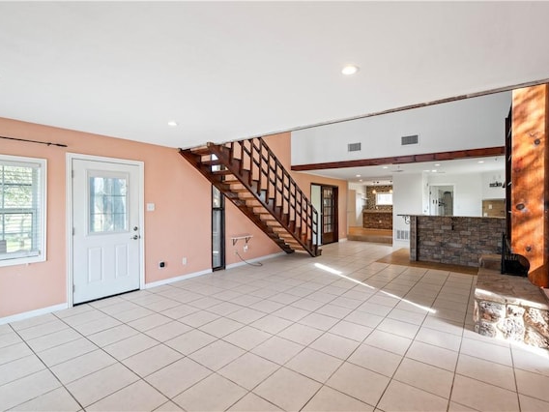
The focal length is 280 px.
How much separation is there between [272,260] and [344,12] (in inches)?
238

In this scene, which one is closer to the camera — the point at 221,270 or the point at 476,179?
the point at 221,270

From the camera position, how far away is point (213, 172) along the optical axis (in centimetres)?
552

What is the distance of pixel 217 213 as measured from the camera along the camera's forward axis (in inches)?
238

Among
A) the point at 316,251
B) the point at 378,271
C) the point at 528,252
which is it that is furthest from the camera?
the point at 316,251

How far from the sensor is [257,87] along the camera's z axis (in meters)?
2.52

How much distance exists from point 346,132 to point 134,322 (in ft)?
19.9

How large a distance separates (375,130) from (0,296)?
7.10 metres

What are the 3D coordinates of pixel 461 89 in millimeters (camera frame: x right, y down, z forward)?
(1673, -1040, 2447)

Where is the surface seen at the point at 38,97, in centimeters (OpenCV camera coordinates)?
(-229, -106, 282)

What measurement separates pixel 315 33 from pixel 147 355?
3012 mm

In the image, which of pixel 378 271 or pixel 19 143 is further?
pixel 378 271

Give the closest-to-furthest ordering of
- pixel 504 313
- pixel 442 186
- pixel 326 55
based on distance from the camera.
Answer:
pixel 326 55
pixel 504 313
pixel 442 186

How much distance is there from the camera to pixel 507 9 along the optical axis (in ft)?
4.71

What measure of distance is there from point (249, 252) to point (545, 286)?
530 centimetres

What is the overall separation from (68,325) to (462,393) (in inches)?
160

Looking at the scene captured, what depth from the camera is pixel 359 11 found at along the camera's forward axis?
149 centimetres

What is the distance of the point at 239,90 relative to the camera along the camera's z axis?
8.51ft

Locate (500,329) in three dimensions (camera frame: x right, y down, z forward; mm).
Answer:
(2354, 1284, 2841)

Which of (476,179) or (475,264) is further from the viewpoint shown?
(476,179)

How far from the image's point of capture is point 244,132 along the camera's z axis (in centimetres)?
400

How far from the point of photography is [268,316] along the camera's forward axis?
11.5 feet

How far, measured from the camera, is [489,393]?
204cm
